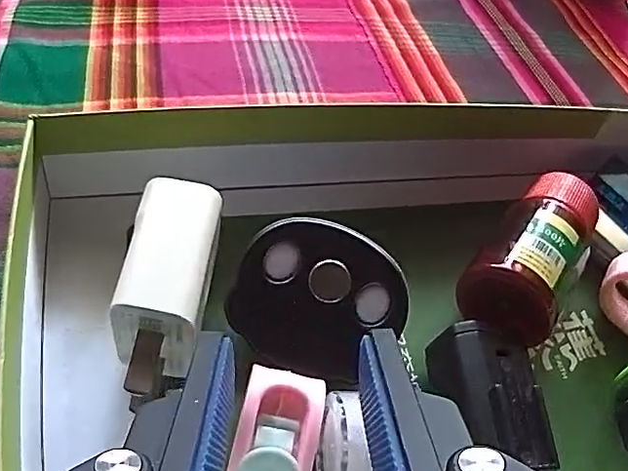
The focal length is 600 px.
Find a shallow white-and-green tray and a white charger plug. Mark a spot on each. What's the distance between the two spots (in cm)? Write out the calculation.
Shallow white-and-green tray: pixel (342, 127), depth ~ 18.7 cm
White charger plug: pixel (167, 273), depth ~ 13.4 cm
Difference across the image ~ 5.9 cm
Depth difference = 18.7 - 13.4 = 5.3 cm
Total distance = sqrt(difference across the image**2 + depth difference**2) = sqrt(5.9**2 + 5.3**2) = 7.9 cm
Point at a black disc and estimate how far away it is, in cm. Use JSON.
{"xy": [323, 293], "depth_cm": 14.8}
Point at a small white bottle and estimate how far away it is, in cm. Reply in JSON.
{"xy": [347, 449], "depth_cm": 12.1}
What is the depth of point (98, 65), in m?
0.231
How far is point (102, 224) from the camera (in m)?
0.180
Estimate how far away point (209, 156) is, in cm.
18.3
